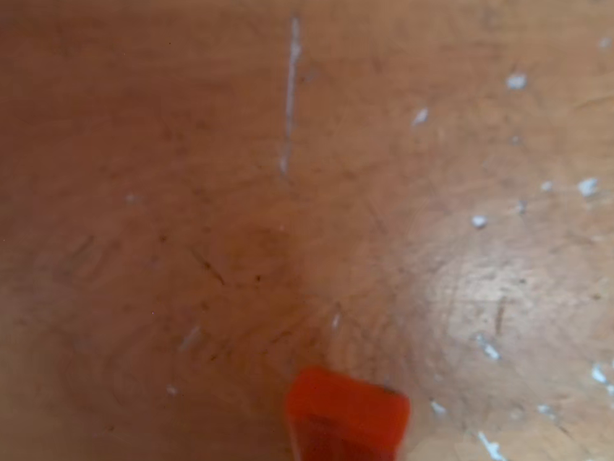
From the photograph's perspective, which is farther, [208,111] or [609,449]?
[609,449]

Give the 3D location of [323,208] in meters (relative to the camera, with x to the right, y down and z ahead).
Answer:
(0.003, -0.003, 0.072)

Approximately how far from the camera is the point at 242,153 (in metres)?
0.071

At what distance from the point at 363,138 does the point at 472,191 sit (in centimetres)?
2.2

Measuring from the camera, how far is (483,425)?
0.088m

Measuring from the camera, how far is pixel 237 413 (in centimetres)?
8.7

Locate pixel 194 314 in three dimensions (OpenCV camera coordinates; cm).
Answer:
(-2.1, 1.5, 8.0)

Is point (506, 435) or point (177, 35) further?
point (506, 435)

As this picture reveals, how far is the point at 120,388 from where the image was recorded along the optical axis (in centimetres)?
8.4

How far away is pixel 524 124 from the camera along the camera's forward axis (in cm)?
6.8

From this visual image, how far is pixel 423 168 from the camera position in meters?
0.070

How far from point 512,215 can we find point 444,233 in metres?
0.013

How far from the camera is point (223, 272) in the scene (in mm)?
77

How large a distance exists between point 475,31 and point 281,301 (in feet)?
0.176

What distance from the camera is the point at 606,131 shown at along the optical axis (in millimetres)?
68

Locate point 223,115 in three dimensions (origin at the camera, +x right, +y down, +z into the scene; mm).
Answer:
(-13, -17, 69)

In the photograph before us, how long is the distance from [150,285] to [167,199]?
0.016 metres

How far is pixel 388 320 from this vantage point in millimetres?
79

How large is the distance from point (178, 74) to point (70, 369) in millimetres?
55

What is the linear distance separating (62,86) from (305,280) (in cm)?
4.7

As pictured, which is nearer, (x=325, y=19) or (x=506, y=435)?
(x=325, y=19)
